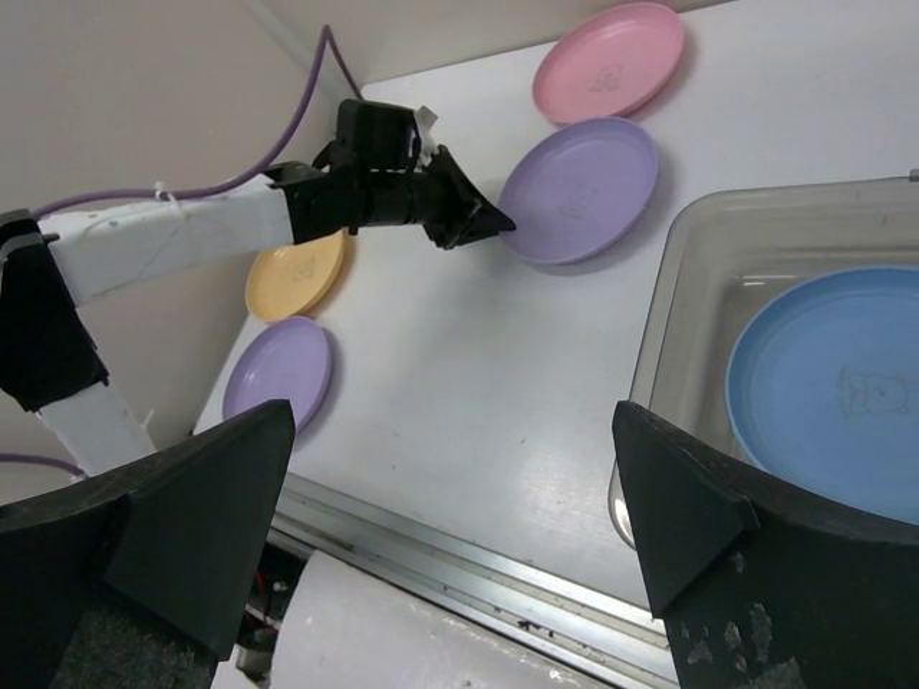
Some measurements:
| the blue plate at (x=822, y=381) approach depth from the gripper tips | 176 millimetres |
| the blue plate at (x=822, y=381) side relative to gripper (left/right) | right |
